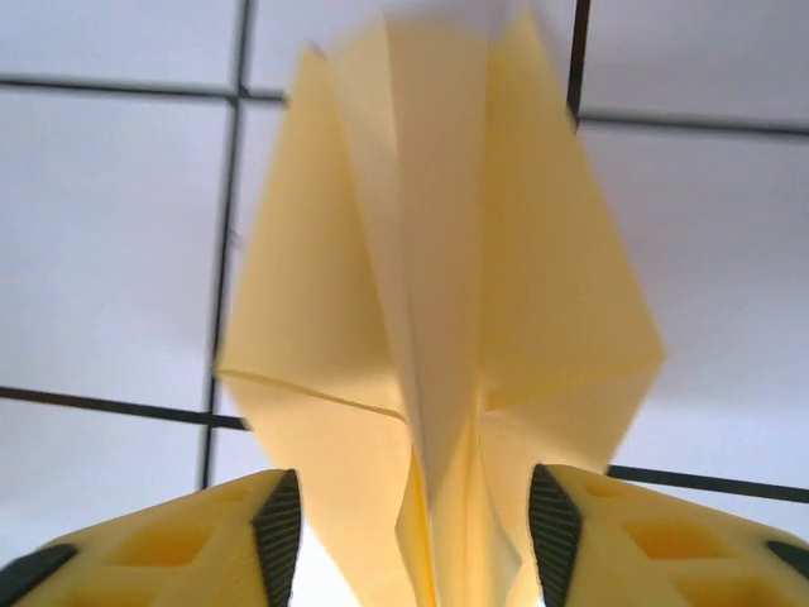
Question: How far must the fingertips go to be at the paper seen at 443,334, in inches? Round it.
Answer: About 2 inches straight-line.

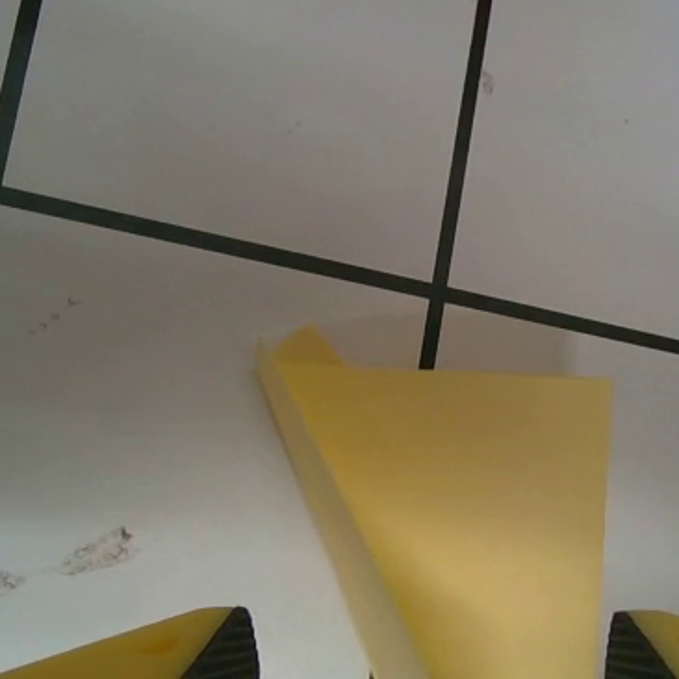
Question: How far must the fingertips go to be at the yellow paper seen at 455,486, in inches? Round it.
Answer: About 3 inches straight-line.

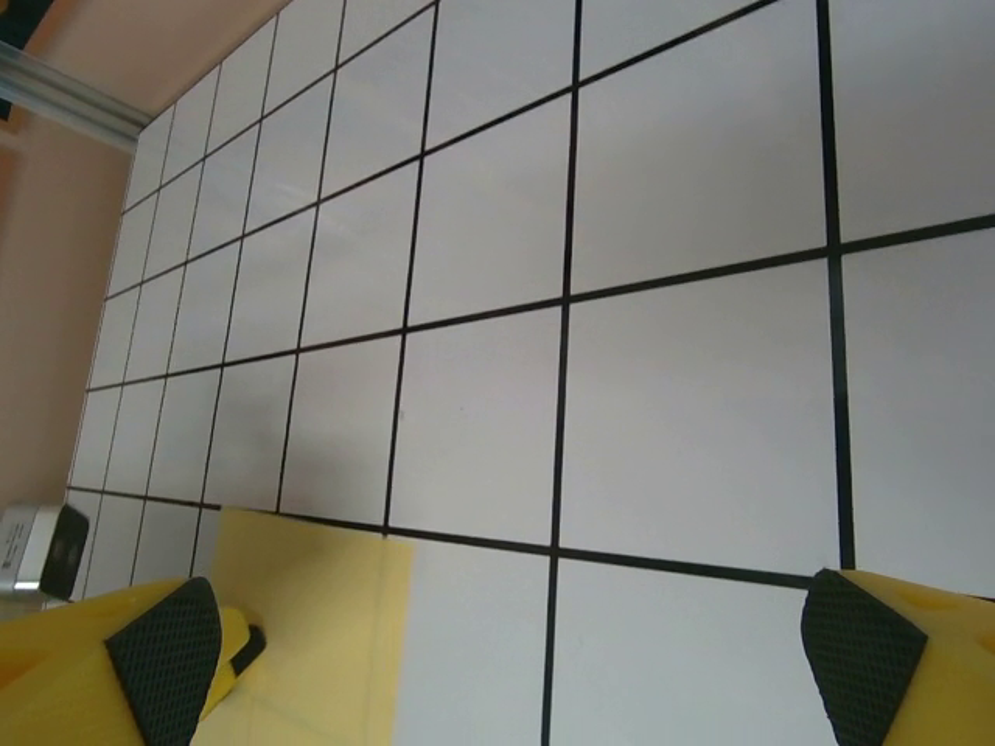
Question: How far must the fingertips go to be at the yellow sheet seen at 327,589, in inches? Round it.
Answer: About 10 inches straight-line.

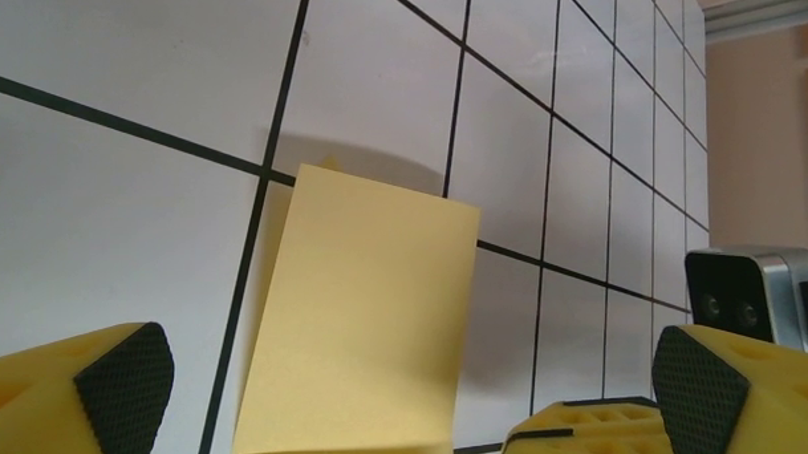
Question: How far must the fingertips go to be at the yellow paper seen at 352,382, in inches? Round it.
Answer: About 4 inches straight-line.

